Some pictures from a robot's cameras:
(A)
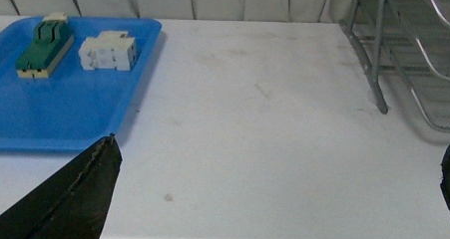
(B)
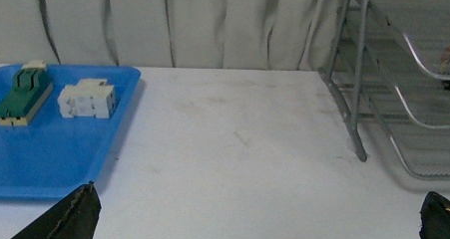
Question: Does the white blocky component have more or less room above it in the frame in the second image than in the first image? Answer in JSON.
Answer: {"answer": "more"}

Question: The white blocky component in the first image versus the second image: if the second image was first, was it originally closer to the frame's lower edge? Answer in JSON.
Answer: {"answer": "yes"}

